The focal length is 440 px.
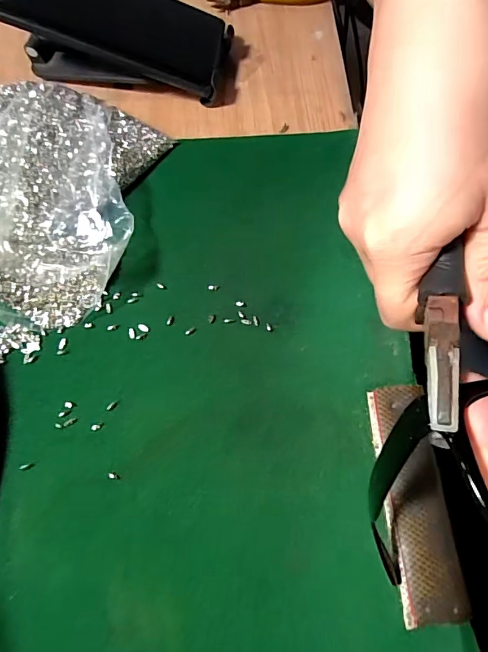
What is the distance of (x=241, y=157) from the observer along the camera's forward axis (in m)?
0.333

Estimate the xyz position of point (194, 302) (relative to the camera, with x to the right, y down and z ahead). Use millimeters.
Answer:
(-32, -16, 292)

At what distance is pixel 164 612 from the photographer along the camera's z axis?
0.793ft

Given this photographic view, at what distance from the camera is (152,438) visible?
0.267 metres

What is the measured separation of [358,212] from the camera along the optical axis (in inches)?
5.94

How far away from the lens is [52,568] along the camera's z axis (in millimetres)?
249

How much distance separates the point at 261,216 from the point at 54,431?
0.629ft

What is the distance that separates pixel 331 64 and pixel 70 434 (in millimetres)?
342

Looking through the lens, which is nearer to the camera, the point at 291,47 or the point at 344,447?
the point at 344,447

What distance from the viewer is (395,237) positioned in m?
0.142

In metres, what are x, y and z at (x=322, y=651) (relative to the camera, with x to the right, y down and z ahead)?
(0.040, 0.161, 0.230)

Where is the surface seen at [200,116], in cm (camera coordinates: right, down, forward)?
(-3.4, -16.7, 34.7)

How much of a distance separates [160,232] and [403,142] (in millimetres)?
206

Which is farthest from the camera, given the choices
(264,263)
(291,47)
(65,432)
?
(291,47)

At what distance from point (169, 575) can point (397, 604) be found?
0.391 feet

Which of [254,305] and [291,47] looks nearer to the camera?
[254,305]

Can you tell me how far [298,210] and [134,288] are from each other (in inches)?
5.01

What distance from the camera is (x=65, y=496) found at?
25.9cm

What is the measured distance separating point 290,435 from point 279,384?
0.099 ft

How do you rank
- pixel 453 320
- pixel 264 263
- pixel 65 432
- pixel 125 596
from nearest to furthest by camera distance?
pixel 453 320 → pixel 125 596 → pixel 65 432 → pixel 264 263

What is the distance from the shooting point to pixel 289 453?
0.263 meters

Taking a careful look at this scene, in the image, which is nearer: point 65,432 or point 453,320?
point 453,320

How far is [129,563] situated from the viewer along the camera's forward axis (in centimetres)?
24.9
